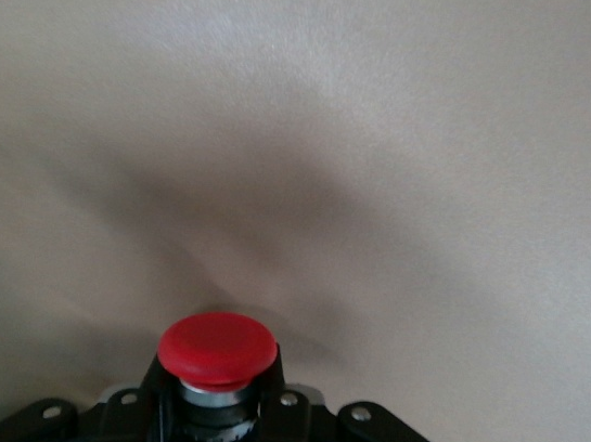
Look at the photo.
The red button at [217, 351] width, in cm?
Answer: 3.8 cm wide.
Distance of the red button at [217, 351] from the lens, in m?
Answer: Maybe 0.136 m.
